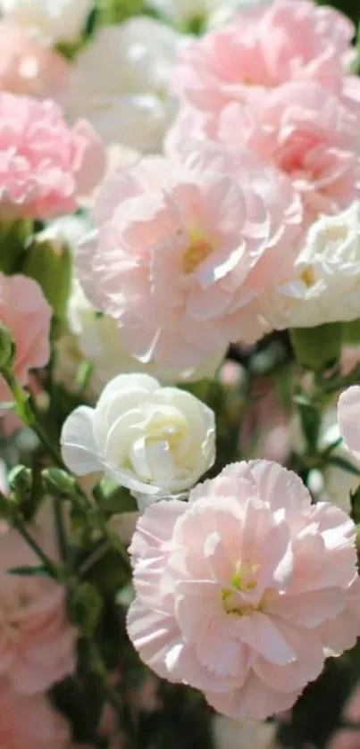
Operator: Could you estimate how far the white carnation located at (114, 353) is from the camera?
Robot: around 44.7 cm
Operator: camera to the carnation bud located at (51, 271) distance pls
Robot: around 46.1 cm
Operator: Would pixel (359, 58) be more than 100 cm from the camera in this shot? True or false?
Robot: false
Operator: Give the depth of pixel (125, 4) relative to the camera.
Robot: around 54.2 cm
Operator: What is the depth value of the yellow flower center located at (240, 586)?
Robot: around 36.9 cm
